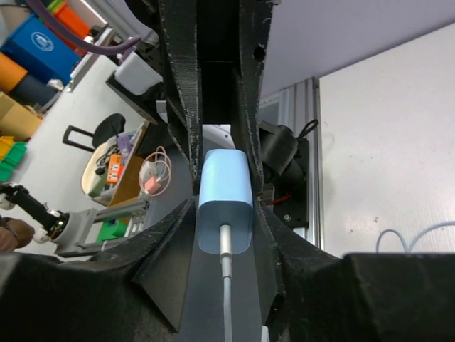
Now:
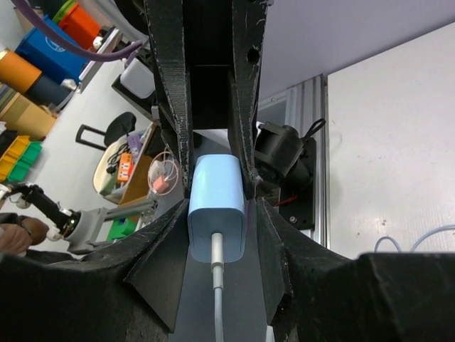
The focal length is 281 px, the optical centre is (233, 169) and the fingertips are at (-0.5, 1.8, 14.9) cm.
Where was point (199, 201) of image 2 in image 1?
[208, 194]
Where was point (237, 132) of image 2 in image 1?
[243, 128]
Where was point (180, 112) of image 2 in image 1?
[192, 106]
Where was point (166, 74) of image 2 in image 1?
[178, 69]
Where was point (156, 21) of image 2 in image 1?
[170, 16]
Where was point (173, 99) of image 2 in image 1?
[185, 94]
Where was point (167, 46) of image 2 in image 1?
[180, 42]
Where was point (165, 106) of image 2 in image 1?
[174, 101]
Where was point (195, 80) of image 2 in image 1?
[205, 76]
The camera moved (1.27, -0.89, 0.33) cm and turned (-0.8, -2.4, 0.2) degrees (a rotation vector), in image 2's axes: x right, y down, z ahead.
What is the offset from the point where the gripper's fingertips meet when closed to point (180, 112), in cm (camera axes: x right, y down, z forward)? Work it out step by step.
In image 1: (192, 106)
Lens distortion: small
Corrected for the turn = (192, 106) rotated by (0.8, 2.4, -0.2) degrees = (204, 102)
Parallax in x = 204 - 180 = 24 px
Pixels from centre = 204 - 233 = -29 px
Depth = (focal length * move right - pixels from centre * move ahead) / parallax = (281 * 1.27 - (-29) * 0.33) / 24 = (356.87 - (-9.57)) / 24 = 366.44 / 24 = 15.3 cm
Right of the camera = (x - centre x) * depth / focal length = (180 - 233) * 15.3 / 281 = -2.9 cm
Down from the camera = (y - centre y) * depth / focal length = (112 - 169) * 15.3 / 281 = -3.1 cm
From the fingertips = (right, down, depth) - fingertips = (-2.9, -3.1, 15.3) - (-0.5, 1.8, 14.9) = (-2.4, -4.9, 0.4) cm
Is that point where the fingertips would close? no
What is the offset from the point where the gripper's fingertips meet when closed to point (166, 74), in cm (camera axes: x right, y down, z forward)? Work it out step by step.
In image 1: (178, 69)
Lens distortion: small
Corrected for the turn = (178, 69) rotated by (0.8, 2.4, -0.2) degrees = (190, 65)
Parallax in x = 190 - 166 = 24 px
Pixels from centre = 190 - 233 = -43 px
Depth = (focal length * move right - pixels from centre * move ahead) / parallax = (281 * 1.27 - (-43) * 0.33) / 24 = (356.87 - (-14.19)) / 24 = 371.06 / 24 = 15.5 cm
Right of the camera = (x - centre x) * depth / focal length = (166 - 233) * 15.5 / 281 = -3.7 cm
Down from the camera = (y - centre y) * depth / focal length = (74 - 169) * 15.5 / 281 = -5.2 cm
From the fingertips = (right, down, depth) - fingertips = (-3.7, -5.2, 15.5) - (-0.5, 1.8, 14.9) = (-3.2, -7.0, 0.6) cm
Is that point where the fingertips would close? no
